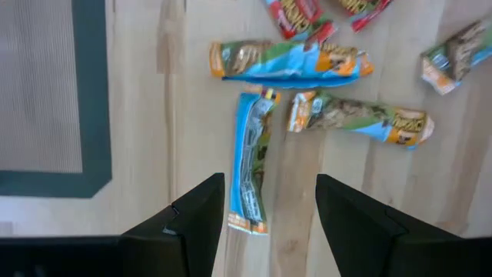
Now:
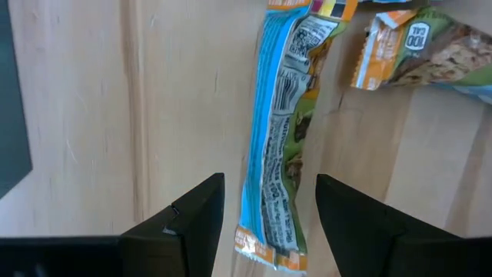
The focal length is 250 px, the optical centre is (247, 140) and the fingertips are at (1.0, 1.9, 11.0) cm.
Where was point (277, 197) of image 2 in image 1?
[248, 190]
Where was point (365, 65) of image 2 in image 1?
[293, 120]
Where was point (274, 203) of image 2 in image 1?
[247, 193]
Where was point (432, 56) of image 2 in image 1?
[325, 115]
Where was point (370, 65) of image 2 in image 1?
[296, 119]
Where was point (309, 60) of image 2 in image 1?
[261, 120]
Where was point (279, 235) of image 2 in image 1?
[251, 212]
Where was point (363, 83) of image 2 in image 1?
[293, 128]
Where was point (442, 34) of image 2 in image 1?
[328, 104]
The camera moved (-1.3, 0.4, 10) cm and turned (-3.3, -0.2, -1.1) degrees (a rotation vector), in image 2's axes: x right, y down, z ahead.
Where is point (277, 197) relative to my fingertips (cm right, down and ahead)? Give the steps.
In image 1: (248, 190)
Lens distortion: small
Without the rotation = (248, 190) rotated by (3.3, 0.2, 1.1) degrees = (248, 175)
Parallax in x = 248 - 277 = -29 px
Pixels from centre = 248 - 247 = 1 px
Depth = (focal length * move right - pixels from centre * move ahead) / parallax = (250 * (-1.3) - 1 * 10) / (-29) = (-325 - 10) / (-29) = -335 / (-29) = 11.6 cm
Right of the camera = (x - centre x) * depth / focal length = (277 - 247) * 11.6 / 250 = 1.4 cm
Down from the camera = (y - centre y) * depth / focal length = (197 - 140) * 11.6 / 250 = 2.6 cm
Offset = (right, down, depth) - fingertips = (1.4, 2.6, 11.6) - (1.0, 1.9, 11.0) = (0.4, 0.7, 0.6) cm
Is that point where the fingertips would close? yes
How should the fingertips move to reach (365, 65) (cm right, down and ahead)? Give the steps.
In image 1: (293, 120)
Lens distortion: small
Without the rotation = (293, 120) rotated by (3.3, 0.2, 1.1) degrees = (295, 106)
Parallax in x = 295 - 365 = -70 px
Pixels from centre = 295 - 247 = 48 px
Depth = (focal length * move right - pixels from centre * move ahead) / parallax = (250 * (-1.3) - 48 * 10) / (-70) = (-325 - 480) / (-70) = -805 / (-70) = 11.5 cm
Right of the camera = (x - centre x) * depth / focal length = (365 - 247) * 11.5 / 250 = 5.4 cm
Down from the camera = (y - centre y) * depth / focal length = (65 - 140) * 11.5 / 250 = -3.5 cm
Offset = (right, down, depth) - fingertips = (5.4, -3.5, 11.5) - (1.0, 1.9, 11.0) = (4.4, -5.4, 0.5) cm
Is that point where the fingertips would close? no
